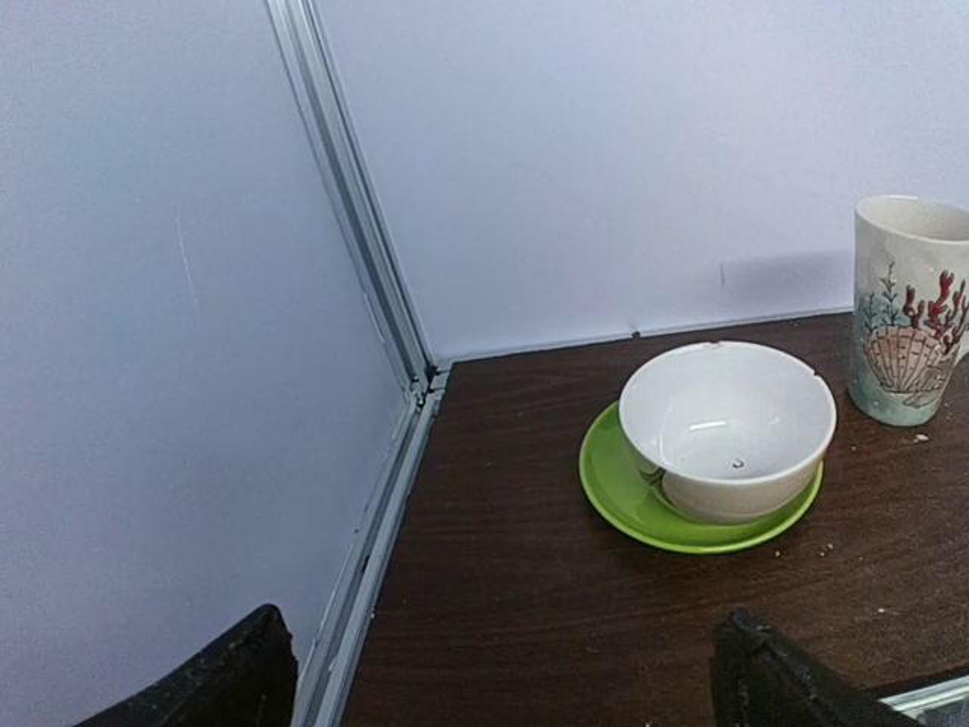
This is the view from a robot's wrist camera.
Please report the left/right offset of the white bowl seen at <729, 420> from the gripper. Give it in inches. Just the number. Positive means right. 5.5
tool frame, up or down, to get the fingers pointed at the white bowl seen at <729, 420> down
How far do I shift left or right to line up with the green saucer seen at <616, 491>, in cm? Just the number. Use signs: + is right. 6.8
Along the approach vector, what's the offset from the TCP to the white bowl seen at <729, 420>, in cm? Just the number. 19.4
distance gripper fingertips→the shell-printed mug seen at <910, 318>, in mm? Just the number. 294
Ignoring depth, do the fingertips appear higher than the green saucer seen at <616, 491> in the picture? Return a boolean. false
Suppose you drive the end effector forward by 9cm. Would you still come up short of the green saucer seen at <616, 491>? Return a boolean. true
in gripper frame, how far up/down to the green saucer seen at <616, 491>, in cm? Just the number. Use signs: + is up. -9.4
